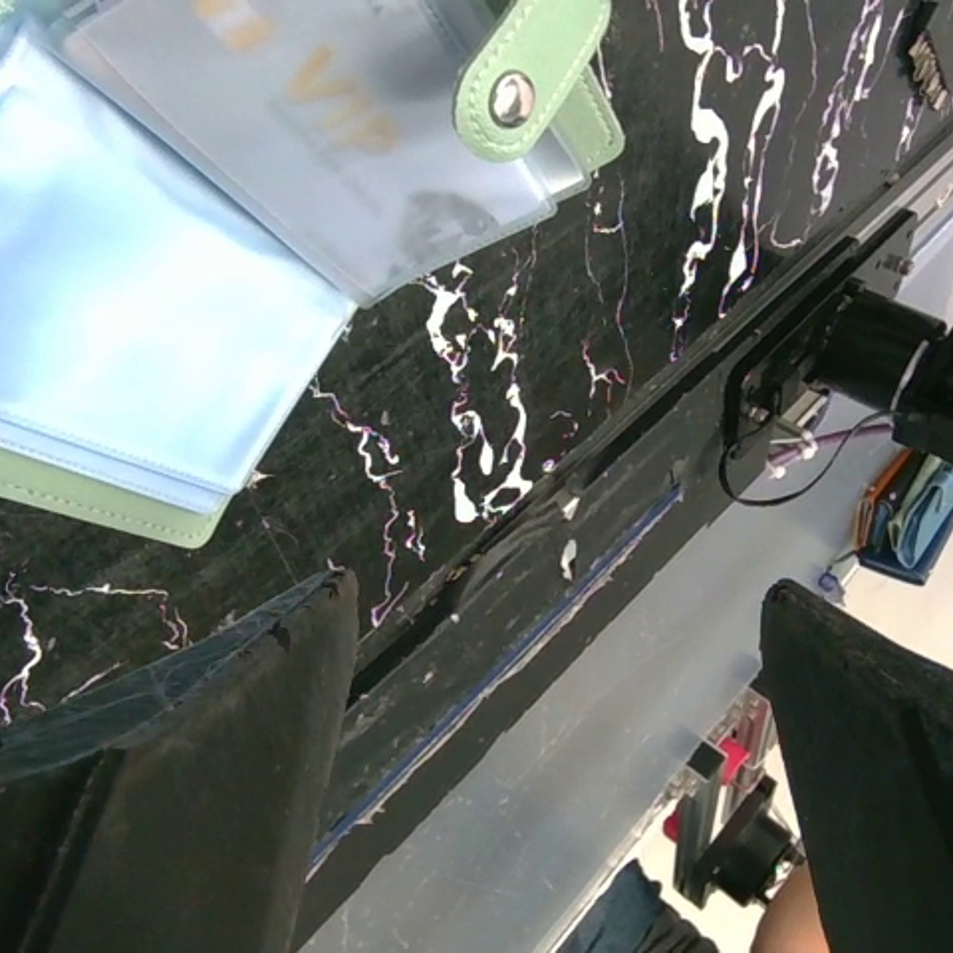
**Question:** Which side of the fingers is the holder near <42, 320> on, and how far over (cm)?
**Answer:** 9.7 to the left

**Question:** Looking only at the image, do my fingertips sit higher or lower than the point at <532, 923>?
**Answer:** higher

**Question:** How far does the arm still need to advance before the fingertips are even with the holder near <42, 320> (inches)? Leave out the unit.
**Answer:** 1.8

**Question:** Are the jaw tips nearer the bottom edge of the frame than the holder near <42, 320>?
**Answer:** yes

